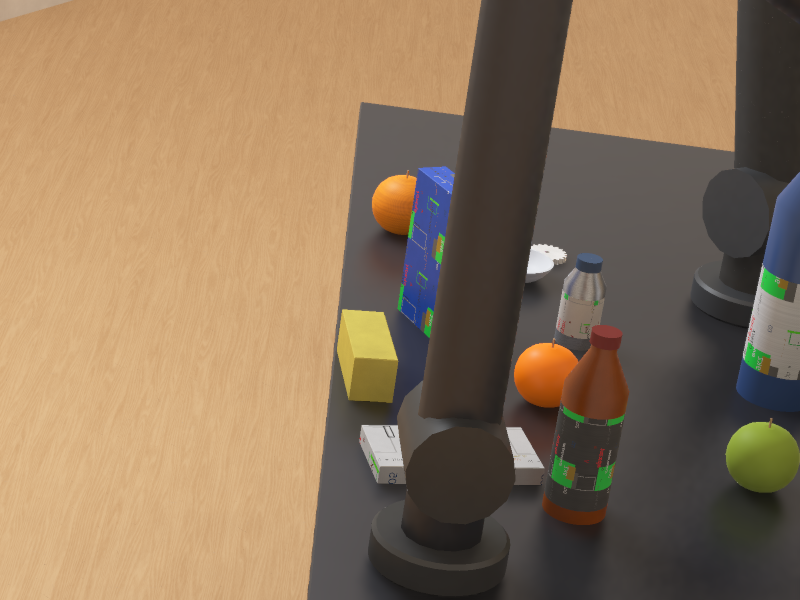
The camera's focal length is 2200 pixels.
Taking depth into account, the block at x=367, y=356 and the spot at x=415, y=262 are 0.24 m apart.
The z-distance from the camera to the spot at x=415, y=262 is 2.55 m.
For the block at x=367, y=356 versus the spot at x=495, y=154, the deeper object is the block at x=367, y=356.
